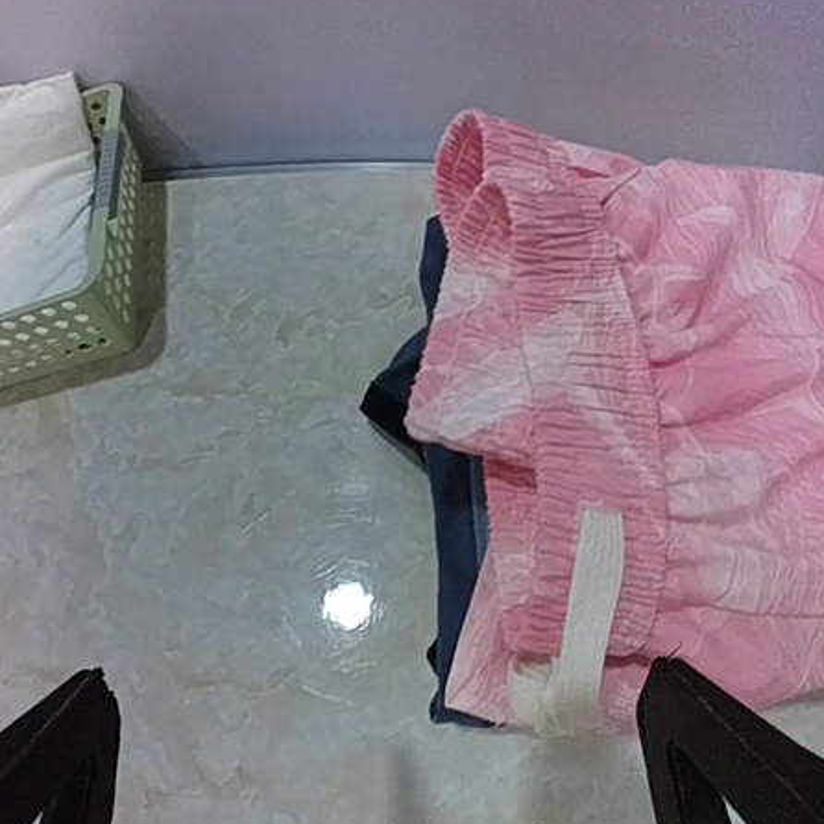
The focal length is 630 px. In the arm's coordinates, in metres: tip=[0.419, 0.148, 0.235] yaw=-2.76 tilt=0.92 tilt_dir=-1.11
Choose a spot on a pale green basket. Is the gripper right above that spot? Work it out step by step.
Pale green basket: pixel (80, 326)
Spot straight below the gripper: (424, 695)
Offset right in the image ≈ -0.198 m
Offset up in the image ≈ 0.205 m
Image right, in the arm's axes = (cos(yaw), sin(yaw)) = (cos(-2.76), sin(-2.76)) = (-0.928, -0.372)
Image up, in the arm's axes = (-sin(yaw), cos(yaw)) = (0.372, -0.928)
Move = offset right × image right + offset up × image up = -0.198 × (-0.928, -0.372) + 0.205 × (0.372, -0.928) = (0.260, -0.117) m
New position = tip + move = (0.419, 0.148) + (0.260, -0.117) = (0.679, 0.031) m
Length of the move = √(0.260² + (-0.117)²) = 0.285 m
Lined up (within 0.02 m)? 0.285 ≥ 0.02, so no
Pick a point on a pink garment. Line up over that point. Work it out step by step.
Pink garment: pixel (704, 351)
Spot straight below the gripper: (424, 695)
Offset right in the image ≈ 0.105 m
Offset up in the image ≈ 0.100 m
Image right, in the arm's axes = (cos(yaw), sin(yaw)) = (cos(-2.76), sin(-2.76)) = (-0.928, -0.372)
Image up, in the arm's axes = (-sin(yaw), cos(yaw)) = (0.372, -0.928)
Move = offset right × image right + offset up × image up = 0.105 × (-0.928, -0.372) + 0.100 × (0.372, -0.928) = (-0.060, -0.132) m
New position = tip + move = (0.419, 0.148) + (-0.060, -0.132) = (0.359, 0.016) m
Length of the move = √((-0.060)² + (-0.132)²) = 0.145 m
Lined up before the move (within 0.02 m)? 0.145 ≥ 0.02, so no
